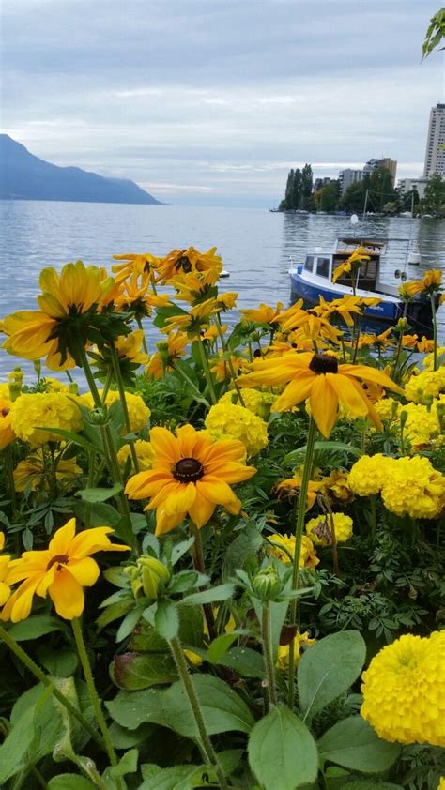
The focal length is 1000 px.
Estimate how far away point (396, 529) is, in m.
1.012
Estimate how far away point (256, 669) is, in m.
0.758
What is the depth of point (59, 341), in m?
0.823
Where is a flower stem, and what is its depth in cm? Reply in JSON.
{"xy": [297, 543], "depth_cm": 74.7}
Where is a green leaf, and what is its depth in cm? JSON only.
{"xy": [179, 708], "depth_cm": 73.4}
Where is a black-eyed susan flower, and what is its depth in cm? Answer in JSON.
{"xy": [320, 386], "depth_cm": 71.8}
